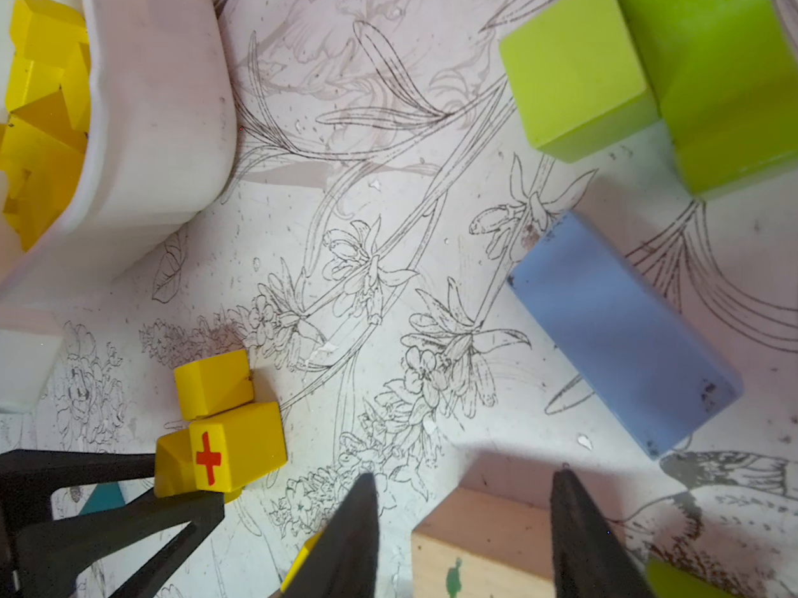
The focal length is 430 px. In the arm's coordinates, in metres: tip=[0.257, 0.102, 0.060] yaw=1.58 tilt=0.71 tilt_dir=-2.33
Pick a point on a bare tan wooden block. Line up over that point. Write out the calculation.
Bare tan wooden block: at (484, 567)
Spot straight below the gripper: (552, 419)
Error right in the picture ≈ -0.010 m
Error up in the picture ≈ -0.033 m
Picture right, in the arm's axes = (cos(yaw), sin(yaw)) = (cos(1.58), sin(1.58)) = (-0.009, 1.000)
Picture up, in the arm's axes = (-sin(yaw), cos(yaw)) = (-1.000, -0.009)
Move = error right × picture right + error up × picture up = -0.010 × (-0.009, 1.000) + (-0.033) × (-1.000, -0.009) = (0.033, -0.010) m
Goal = tip + move = (0.257, 0.102) + (0.033, -0.010) = (0.290, 0.092) m
Distance to move = √(0.033² + (-0.010)²) = 0.034 m
Already lined up (within 0.02 m)? 0.034 ≥ 0.02, so no
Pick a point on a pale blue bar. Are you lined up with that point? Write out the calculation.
Pale blue bar: at (623, 336)
Spot straight below the gripper: (552, 419)
Error right in the picture ≈ 0.025 m
Error up in the picture ≈ 0.030 m
Picture right, in the arm's axes = (cos(yaw), sin(yaw)) = (cos(1.58), sin(1.58)) = (-0.009, 1.000)
Picture up, in the arm's axes = (-sin(yaw), cos(yaw)) = (-1.000, -0.009)
Move = error right × picture right + error up × picture up = 0.025 × (-0.009, 1.000) + 0.030 × (-1.000, -0.009) = (-0.030, 0.025) m
Goal = tip + move = (0.257, 0.102) + (-0.030, 0.025) = (0.227, 0.127) m
Distance to move = √((-0.030)² + 0.025²) = 0.039 m
Lined up (within 0.02 m)? 0.039 ≥ 0.02, so no
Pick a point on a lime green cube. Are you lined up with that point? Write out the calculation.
Lime green cube: at (577, 71)
Spot straight below the gripper: (552, 419)
Error right in the picture ≈ 0.018 m
Error up in the picture ≈ 0.091 m
Picture right, in the arm's axes = (cos(yaw), sin(yaw)) = (cos(1.58), sin(1.58)) = (-0.009, 1.000)
Picture up, in the arm's axes = (-sin(yaw), cos(yaw)) = (-1.000, -0.009)
Move = error right × picture right + error up × picture up = 0.018 × (-0.009, 1.000) + 0.091 × (-1.000, -0.009) = (-0.091, 0.017) m
Goal = tip + move = (0.257, 0.102) + (-0.091, 0.017) = (0.166, 0.119) m
Distance to move = √((-0.091)² + 0.017²) = 0.093 m
Lined up (within 0.02 m)? 0.093 ≥ 0.02, so no
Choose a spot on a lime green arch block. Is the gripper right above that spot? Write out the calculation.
Lime green arch block: at (723, 44)
Spot straight below the gripper: (552, 419)
Error right in the picture ≈ 0.048 m
Error up in the picture ≈ 0.097 m
Picture right, in the arm's axes = (cos(yaw), sin(yaw)) = (cos(1.58), sin(1.58)) = (-0.009, 1.000)
Picture up, in the arm's axes = (-sin(yaw), cos(yaw)) = (-1.000, -0.009)
Move = error right × picture right + error up × picture up = 0.048 × (-0.009, 1.000) + 0.097 × (-1.000, -0.009) = (-0.097, 0.047) m
Goal = tip + move = (0.257, 0.102) + (-0.097, 0.047) = (0.160, 0.149) m
Distance to move = √((-0.097)² + 0.047²) = 0.108 m
Lined up (within 0.02 m)? 0.108 ≥ 0.02, so no
